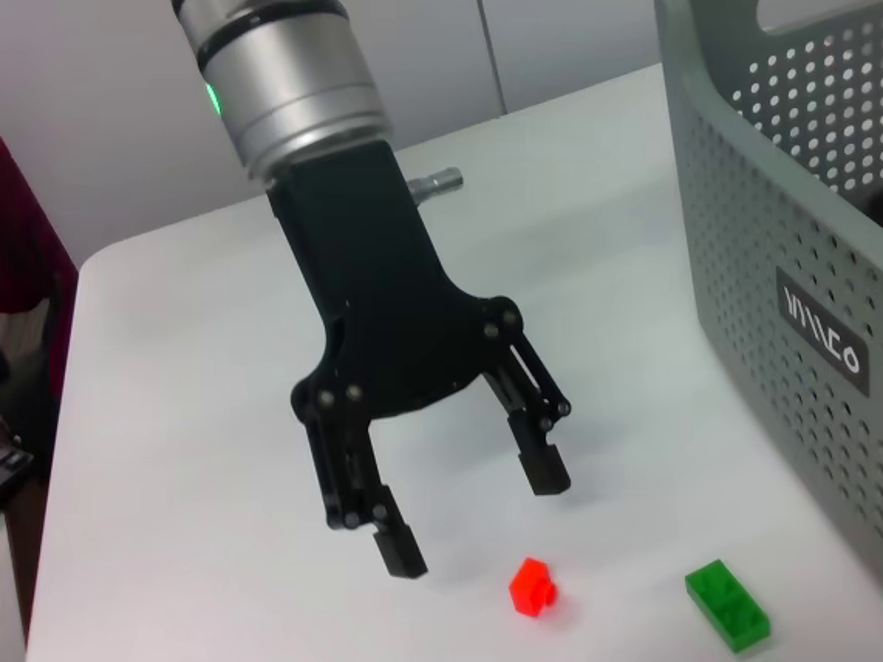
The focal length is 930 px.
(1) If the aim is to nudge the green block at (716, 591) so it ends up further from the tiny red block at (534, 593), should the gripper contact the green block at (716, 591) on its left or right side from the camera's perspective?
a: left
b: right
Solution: a
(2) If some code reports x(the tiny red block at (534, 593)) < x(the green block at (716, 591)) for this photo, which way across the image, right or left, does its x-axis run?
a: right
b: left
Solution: a
